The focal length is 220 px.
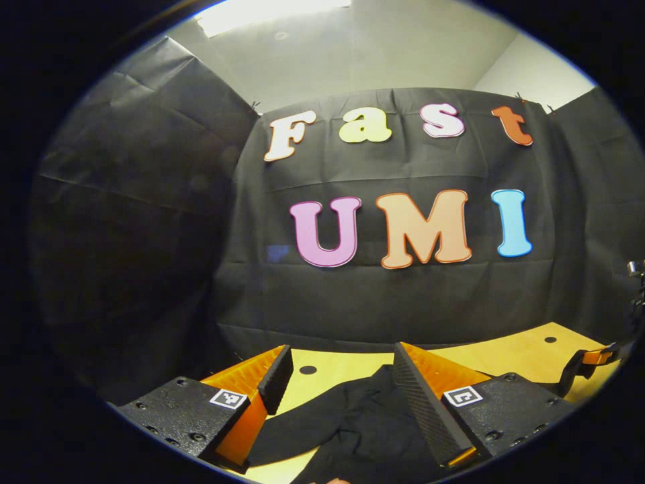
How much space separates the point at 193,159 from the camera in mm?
660

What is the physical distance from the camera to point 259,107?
1040 mm

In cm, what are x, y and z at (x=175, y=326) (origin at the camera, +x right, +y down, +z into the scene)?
(-55.9, 34.7, 59.2)

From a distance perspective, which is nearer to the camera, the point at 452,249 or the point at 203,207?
the point at 452,249

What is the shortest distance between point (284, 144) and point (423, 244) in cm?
83.3

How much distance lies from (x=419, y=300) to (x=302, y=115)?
1.13 m

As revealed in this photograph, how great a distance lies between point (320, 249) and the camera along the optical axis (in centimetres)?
81.8

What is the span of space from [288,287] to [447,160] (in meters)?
0.85

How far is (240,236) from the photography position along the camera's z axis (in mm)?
955

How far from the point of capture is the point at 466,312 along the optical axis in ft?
1.98

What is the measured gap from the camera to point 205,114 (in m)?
0.63

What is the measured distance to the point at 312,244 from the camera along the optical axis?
83.3 cm

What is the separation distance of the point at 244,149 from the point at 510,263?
135.6 cm

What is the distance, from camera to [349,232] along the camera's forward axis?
2.548ft

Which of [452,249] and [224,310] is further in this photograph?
[224,310]

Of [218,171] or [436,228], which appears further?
[218,171]

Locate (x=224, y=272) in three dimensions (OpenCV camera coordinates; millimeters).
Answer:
(-458, 157, 904)

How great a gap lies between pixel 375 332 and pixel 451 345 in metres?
0.31

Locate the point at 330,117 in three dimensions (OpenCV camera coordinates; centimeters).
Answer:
(2.1, -69.2, 87.7)

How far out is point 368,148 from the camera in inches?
31.03

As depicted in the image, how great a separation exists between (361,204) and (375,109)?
0.55 metres
